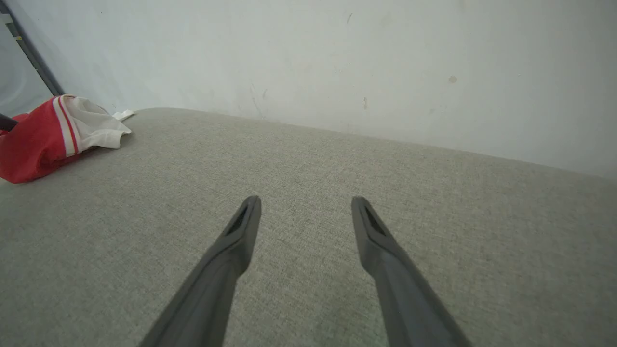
Is the surface at (528,190) more than 0.3 metres from where the picture was taken? Answer yes or no.
=> no
Is the surface at (106,268) more than 0.08 metres from where the picture was taken? Answer yes or no.
=> yes
Is the surface at (260,259) more than 0.08 metres from where the picture was taken? Answer yes or no.
=> yes
Is the surface at (366,185) more than 0.094 metres from where the picture was taken? Answer yes or no.
=> yes
Is the surface at (63,123) more than 0.7 metres from where the picture was taken? Answer yes or no.
=> no
Is the surface at (269,143) more than 0.2 metres from where the picture was taken? Answer yes or no.
=> yes
